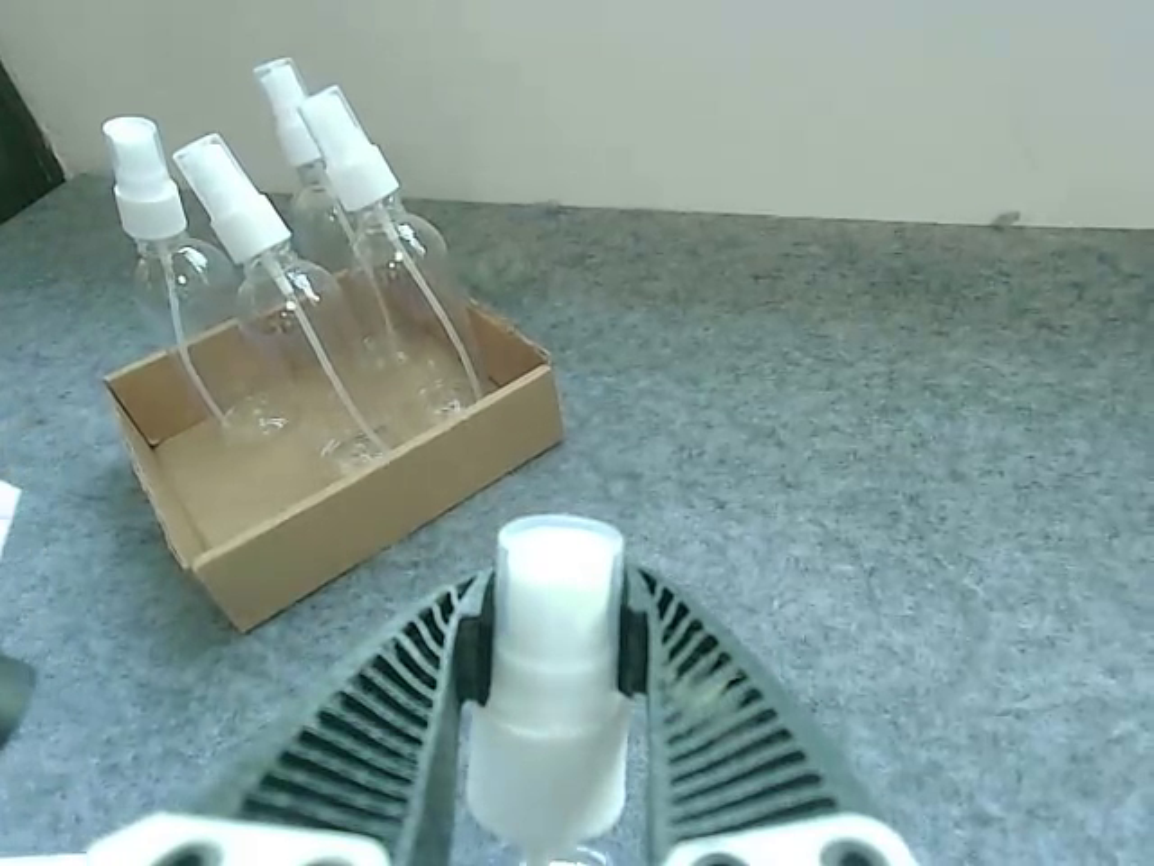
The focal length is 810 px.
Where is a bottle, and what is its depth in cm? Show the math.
Pixel: (294, 305)
Opposite edges: (241, 326), (329, 273)
Size in pixels = sqrt((329 - 241)^2 + (326 - 273)^2) = 103 px
Actual size: about 3.9 cm
Depth = focal length * actual size / size in pixels = 810 * 3.9 / 103 = 30.7 cm
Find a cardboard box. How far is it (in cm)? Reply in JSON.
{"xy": [265, 542], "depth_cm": 28.4}
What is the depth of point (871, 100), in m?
0.41
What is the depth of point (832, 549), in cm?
29.2
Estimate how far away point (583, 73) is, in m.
0.46
